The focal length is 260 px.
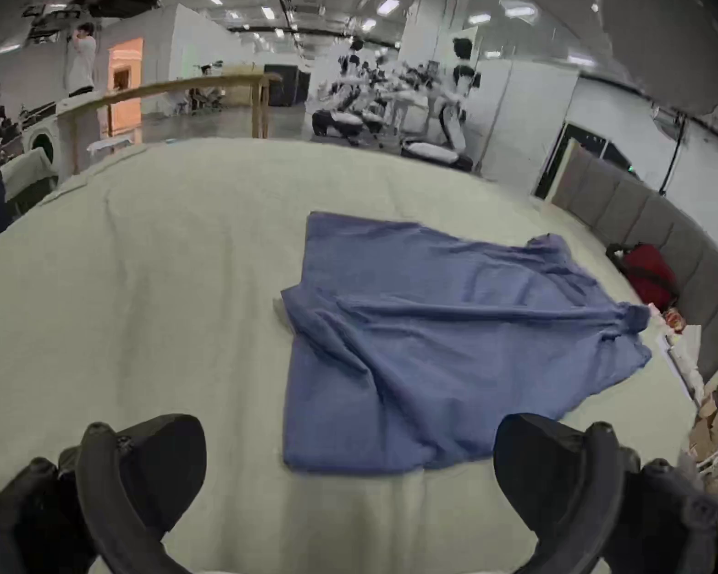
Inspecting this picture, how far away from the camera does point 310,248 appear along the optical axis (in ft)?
0.962

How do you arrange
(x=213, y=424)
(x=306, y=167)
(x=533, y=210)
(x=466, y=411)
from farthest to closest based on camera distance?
(x=533, y=210), (x=306, y=167), (x=466, y=411), (x=213, y=424)

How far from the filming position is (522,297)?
308 millimetres

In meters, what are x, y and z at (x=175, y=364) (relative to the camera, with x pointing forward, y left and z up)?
(0.153, 0.132, -0.056)

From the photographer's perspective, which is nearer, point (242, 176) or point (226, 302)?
point (226, 302)

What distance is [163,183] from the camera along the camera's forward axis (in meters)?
0.380

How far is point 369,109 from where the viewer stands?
426.3cm

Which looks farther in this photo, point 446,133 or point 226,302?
point 446,133

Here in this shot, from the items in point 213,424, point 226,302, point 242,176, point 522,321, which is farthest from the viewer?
point 242,176

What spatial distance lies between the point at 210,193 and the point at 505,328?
1.531ft

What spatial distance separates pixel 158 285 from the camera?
0.203m

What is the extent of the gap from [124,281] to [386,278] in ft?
0.918

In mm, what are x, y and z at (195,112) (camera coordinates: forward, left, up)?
(4379, 3770, 4107)

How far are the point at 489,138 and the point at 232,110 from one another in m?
6.078

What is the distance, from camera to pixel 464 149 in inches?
88.72

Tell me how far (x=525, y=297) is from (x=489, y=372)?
6.54 inches

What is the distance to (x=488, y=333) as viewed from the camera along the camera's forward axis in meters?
0.241

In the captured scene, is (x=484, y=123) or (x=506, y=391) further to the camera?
(x=484, y=123)

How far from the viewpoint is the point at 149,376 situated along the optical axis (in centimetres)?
13.9

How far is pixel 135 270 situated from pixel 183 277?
6.5 cm

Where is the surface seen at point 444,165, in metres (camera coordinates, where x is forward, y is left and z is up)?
(2.219, -0.814, 1.150)

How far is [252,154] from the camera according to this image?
0.583 m

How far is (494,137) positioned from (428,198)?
314.9 centimetres
